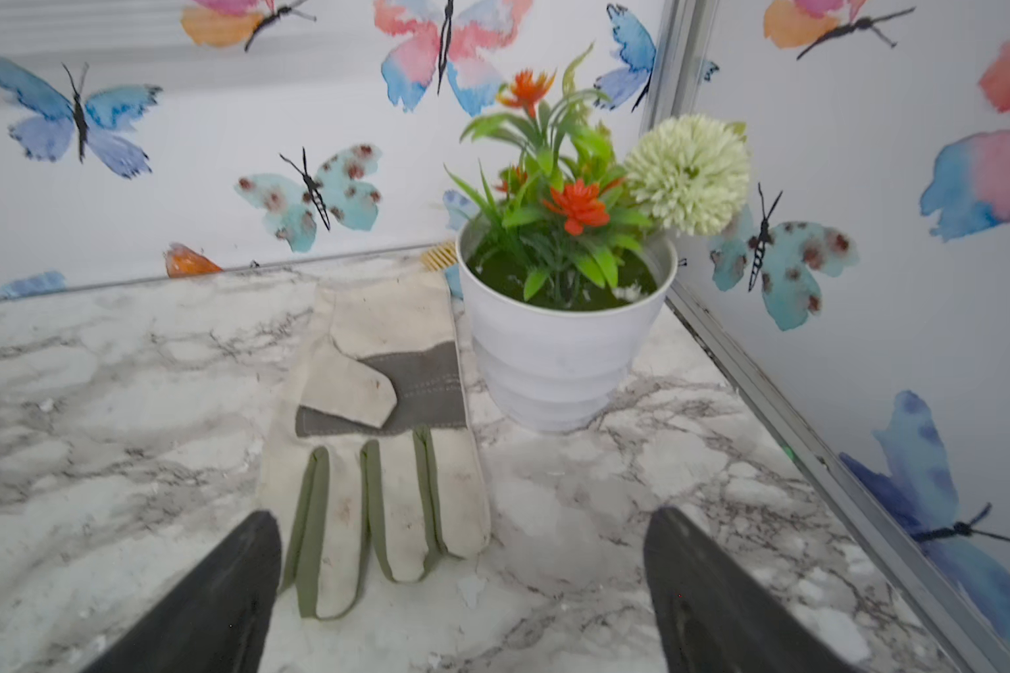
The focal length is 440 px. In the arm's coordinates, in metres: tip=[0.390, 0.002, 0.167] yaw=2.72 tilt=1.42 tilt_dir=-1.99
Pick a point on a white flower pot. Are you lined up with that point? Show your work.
White flower pot: pixel (563, 359)
Where the gripper would land if lowered straight down: below the picture
Error right in the picture: about 0.060 m
Error up in the picture: about 0.134 m
Picture right, in the arm's axes = (cos(yaw), sin(yaw)) = (cos(2.72), sin(2.72)) = (-0.912, 0.409)
Picture up, in the arm's axes = (-sin(yaw), cos(yaw)) = (-0.409, -0.912)
Move = error right * picture right + error up * picture up = 0.060 * (-0.912, 0.409) + 0.134 * (-0.409, -0.912) = (-0.110, -0.098) m
New position = tip + move = (0.390, 0.002) + (-0.110, -0.098) = (0.280, -0.096) m
Distance to move = sqrt((-0.110)^2 + (-0.098)^2) = 0.147 m
Lined up (within 0.02 m)? 0.147 >= 0.02, so no
